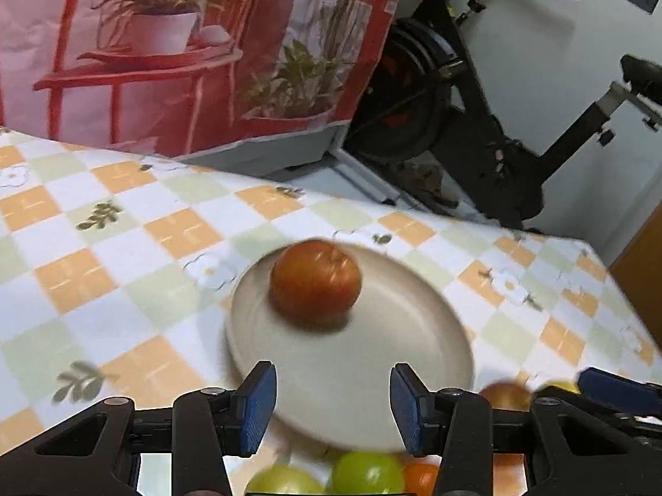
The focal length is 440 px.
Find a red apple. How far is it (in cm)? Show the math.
Position in the image: (316, 281)
Edge pixels: (289, 321), (341, 248)
Apparent size = sqrt((341 - 289)^2 + (321 - 248)^2) = 90 px
Physical size: about 7.2 cm
Distance = focal length * physical size / apparent size = 440 * 7.2 / 90 = 35.2 cm
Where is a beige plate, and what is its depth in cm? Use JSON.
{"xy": [399, 342], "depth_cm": 36.2}
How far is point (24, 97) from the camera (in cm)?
56.6
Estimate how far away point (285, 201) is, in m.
0.467
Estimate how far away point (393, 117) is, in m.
1.375
